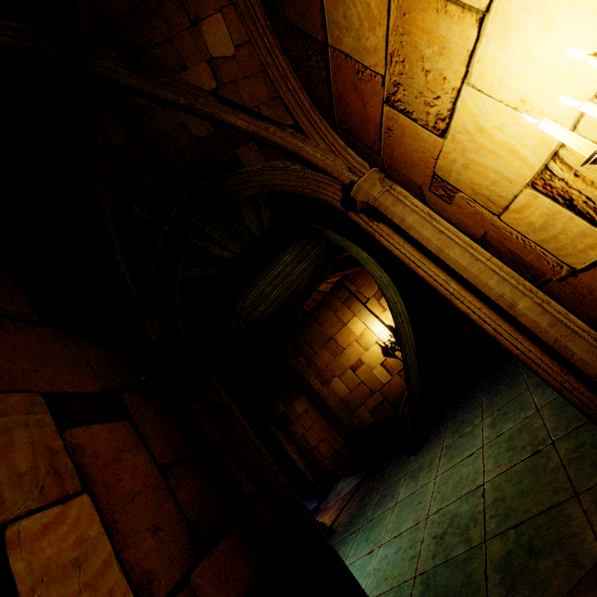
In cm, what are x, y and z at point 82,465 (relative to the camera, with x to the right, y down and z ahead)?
(-135, 104, 186)

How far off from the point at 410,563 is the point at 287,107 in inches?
241

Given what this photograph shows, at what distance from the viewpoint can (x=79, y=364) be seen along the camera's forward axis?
8.20 ft

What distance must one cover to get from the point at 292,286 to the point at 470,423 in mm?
5468

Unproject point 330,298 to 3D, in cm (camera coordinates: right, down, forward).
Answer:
(131, -2, 1214)

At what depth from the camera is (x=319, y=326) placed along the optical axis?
12055mm

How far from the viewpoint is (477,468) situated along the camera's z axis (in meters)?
4.85

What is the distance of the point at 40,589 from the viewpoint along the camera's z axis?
1293 millimetres

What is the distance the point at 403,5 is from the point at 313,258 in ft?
21.5

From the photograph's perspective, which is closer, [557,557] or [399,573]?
[557,557]

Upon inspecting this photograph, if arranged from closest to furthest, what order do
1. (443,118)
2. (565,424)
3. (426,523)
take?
(443,118) < (565,424) < (426,523)

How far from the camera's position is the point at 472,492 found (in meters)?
4.39

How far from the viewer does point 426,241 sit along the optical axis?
2.96 m

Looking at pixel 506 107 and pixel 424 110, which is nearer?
pixel 506 107

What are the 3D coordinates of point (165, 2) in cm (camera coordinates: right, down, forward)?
(-120, -267, 269)

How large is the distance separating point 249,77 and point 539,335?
12.6 ft

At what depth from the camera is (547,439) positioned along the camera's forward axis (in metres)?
4.05

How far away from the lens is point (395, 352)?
10859 mm

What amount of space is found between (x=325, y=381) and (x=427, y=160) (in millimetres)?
9700

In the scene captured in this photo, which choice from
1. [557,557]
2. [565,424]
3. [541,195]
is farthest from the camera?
[565,424]

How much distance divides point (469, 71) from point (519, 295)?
1829 mm

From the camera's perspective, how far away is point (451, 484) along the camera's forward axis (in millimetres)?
5082

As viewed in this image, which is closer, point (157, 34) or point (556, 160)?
point (556, 160)
